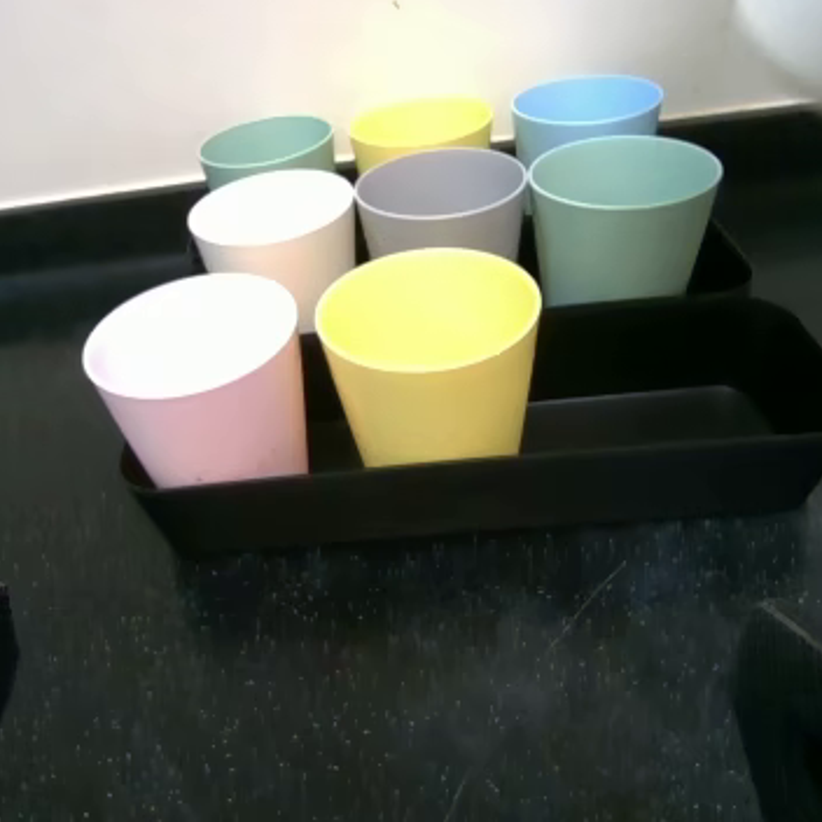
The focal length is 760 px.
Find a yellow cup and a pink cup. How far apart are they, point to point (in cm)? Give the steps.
Yellow cup: at (447, 400), depth: about 25.6 cm
Pink cup: at (192, 351), depth: about 31.2 cm
Gap in the image plane: about 9.9 cm
Depth gap = 31.2 - 25.6 = 5.6 cm
Distance = sqrt(gap in the image plane^2 + depth gap^2) = sqrt(9.9^2 + 5.6^2) = 11.4 cm
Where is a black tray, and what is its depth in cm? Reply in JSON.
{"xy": [694, 400], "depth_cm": 33.1}
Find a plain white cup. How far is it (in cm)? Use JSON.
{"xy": [286, 253], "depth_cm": 34.0}
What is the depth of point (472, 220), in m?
0.330
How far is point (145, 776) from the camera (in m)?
0.234
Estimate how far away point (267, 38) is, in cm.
47.9
